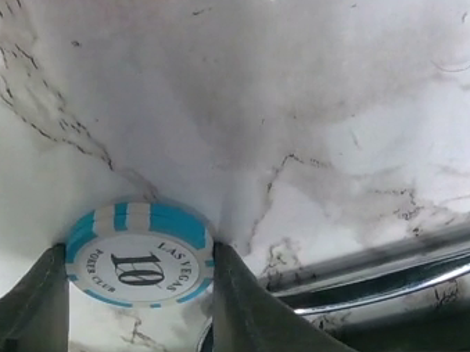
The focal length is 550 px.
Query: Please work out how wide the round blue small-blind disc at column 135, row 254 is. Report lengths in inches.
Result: 1.5 inches.
